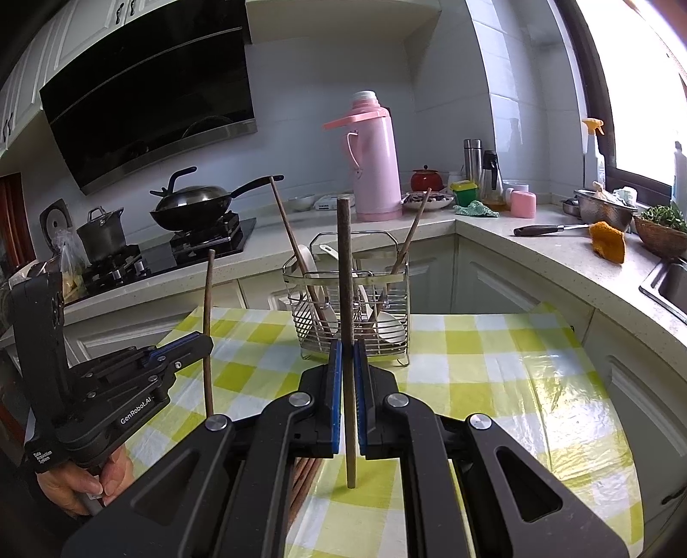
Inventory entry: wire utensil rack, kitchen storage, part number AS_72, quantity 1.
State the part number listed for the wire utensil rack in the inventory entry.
The part number listed is AS_72.
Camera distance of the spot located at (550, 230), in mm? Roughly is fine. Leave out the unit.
467
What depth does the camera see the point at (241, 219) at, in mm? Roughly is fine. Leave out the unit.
1074
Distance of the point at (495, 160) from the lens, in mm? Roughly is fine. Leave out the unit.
631
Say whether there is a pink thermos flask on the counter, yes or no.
Yes
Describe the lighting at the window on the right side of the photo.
The window is very bright and overexposed.
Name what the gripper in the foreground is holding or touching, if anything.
A thin wooden stick
